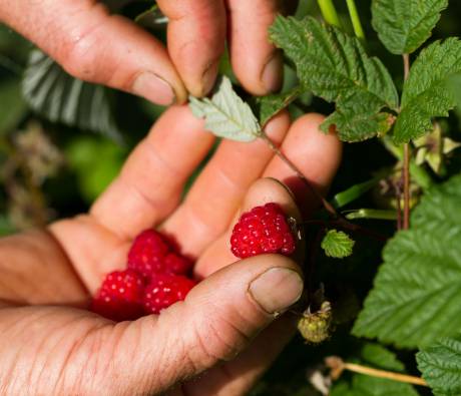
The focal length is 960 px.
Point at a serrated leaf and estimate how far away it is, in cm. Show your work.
Location: (339, 75)
Edges: (280, 16), (388, 129)
Span in the image = sqrt((388 - 280)**2 + (129 - 16)**2) = 156 px
Real span ~ 5.2 cm
Depth = focal length * real span / span in the image = 960 * 5.2 / 156 = 32.0 cm
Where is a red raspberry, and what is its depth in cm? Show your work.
Location: (262, 233)
Edges: (231, 240), (289, 227)
Span in the image = sqrt((289 - 231)**2 + (240 - 227)**2) = 59 px
Real span ~ 1.9 cm
Depth = focal length * real span / span in the image = 960 * 1.9 / 59 = 30.9 cm
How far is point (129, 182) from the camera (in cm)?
43.1
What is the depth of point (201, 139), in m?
0.41
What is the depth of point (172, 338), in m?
0.30
